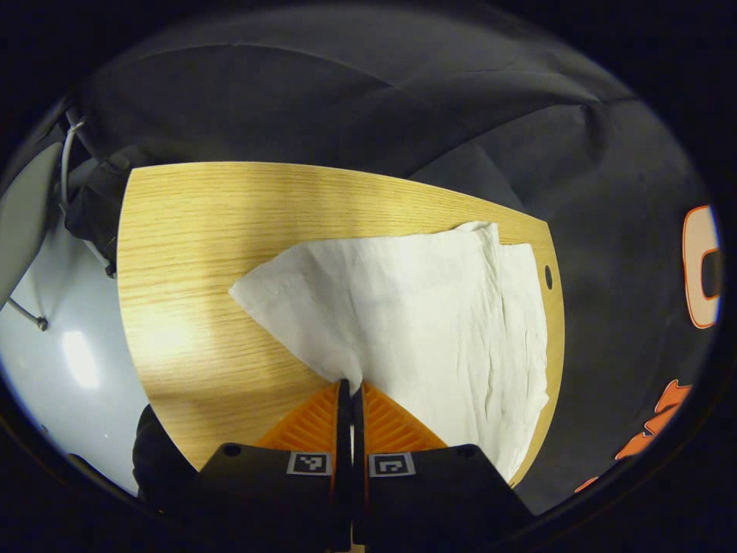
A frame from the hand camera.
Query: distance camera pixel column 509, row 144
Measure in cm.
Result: ~44.3 cm
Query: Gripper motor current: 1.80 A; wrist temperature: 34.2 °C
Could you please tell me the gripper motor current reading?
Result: It is 1.80 A.
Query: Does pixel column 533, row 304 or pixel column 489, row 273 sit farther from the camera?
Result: pixel column 533, row 304
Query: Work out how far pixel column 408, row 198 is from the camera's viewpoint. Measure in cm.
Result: ~20.8 cm
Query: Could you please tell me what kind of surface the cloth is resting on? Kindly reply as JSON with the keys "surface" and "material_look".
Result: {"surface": "tabletop", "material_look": "light wood grain"}
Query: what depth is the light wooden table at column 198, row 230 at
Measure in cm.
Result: ~10.8 cm
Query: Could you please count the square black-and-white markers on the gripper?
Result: There are two square markers on the gripper.
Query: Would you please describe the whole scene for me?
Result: A white cloth is spread over part of a light wood-grain surface, with a gripper with orange fingers reaching in from the bottom edge. Dark, creased fabric surrounds the far side and the right, with some orange shapes on it at the right edge. A pale grey floor can be seen on the left.
